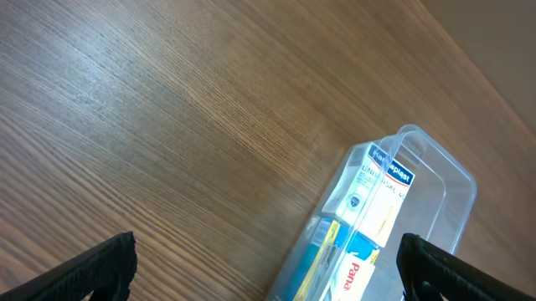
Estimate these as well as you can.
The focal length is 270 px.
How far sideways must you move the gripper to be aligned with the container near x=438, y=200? right by 22.2 centimeters
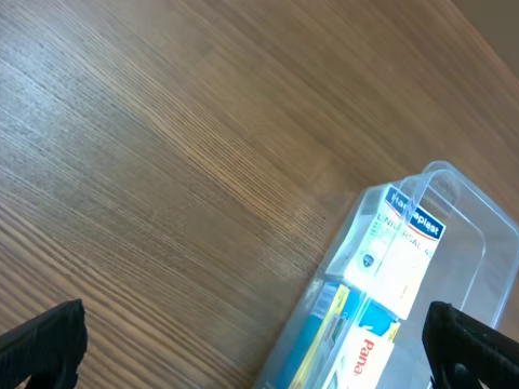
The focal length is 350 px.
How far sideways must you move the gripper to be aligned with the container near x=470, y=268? right by 22.3 centimeters
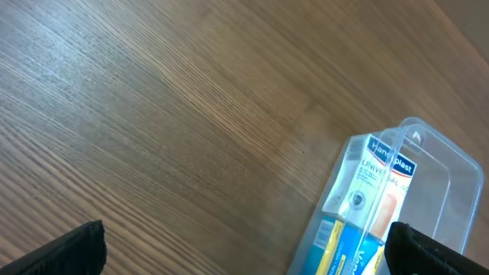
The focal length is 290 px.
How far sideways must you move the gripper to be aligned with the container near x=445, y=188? right by 20.4 centimeters
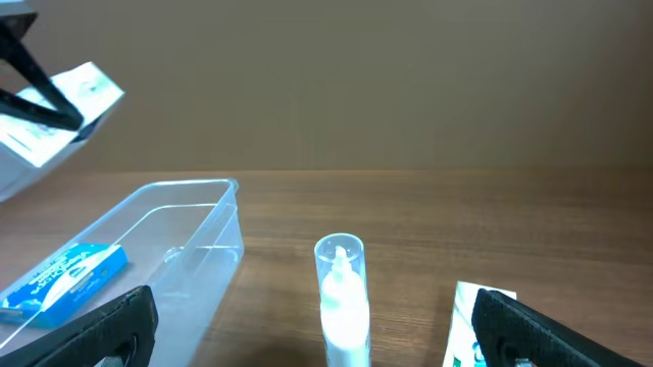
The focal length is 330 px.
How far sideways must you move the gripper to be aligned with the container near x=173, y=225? left by 19.6 centimeters
